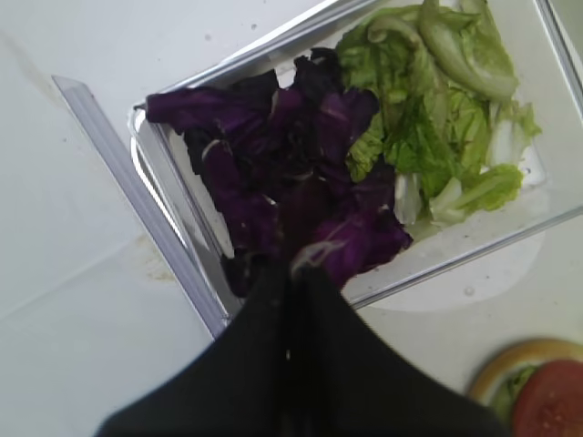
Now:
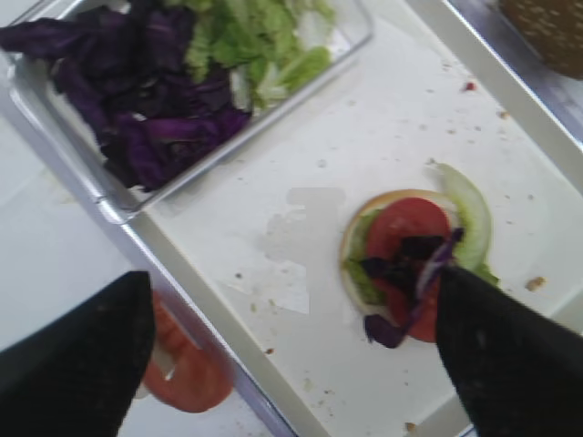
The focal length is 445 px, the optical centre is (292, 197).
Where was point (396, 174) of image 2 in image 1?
[553, 322]
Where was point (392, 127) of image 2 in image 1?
[561, 269]
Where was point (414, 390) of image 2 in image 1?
out of view
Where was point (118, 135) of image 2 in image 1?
[257, 231]
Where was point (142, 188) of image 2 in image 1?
hidden
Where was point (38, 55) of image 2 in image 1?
[187, 125]
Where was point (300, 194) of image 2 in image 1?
[439, 322]
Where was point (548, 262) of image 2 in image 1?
out of view
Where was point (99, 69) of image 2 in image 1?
[254, 154]
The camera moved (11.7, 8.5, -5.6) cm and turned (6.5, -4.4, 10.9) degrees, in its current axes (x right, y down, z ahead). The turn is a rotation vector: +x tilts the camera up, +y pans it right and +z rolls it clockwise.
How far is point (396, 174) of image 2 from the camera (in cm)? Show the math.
Same point in image 1: (553, 322)
Lens distortion: small
Corrected for the turn = (553, 322) rotated by (-6.5, 4.4, -10.9) degrees = (637, 326)
Shift in x = 637 − 396 = 241 px
Pixels from centre = 637 − 292 = 345 px
Depth = (focal length × move right − pixels from centre × move ahead) / shift = (445 × 11.7 − 345 × (-5.6)) / 241 = (5206.5 − (-1932)) / 241 = 7138.5 / 241 = 29.6 cm
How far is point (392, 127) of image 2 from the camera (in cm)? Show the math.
Same point in image 1: (561, 269)
Lens distortion: small
Corrected for the turn = (561, 269) rotated by (-6.5, 4.4, -10.9) degrees = (630, 267)
Shift in x = 630 − 392 = 238 px
Pixels from centre = 630 − 292 = 338 px
Depth = (focal length × move right − pixels from centre × move ahead) / shift = (445 × 11.7 − 338 × (-5.6)) / 238 = (5206.5 − (-1892.8)) / 238 = 7099.3 / 238 = 29.8 cm
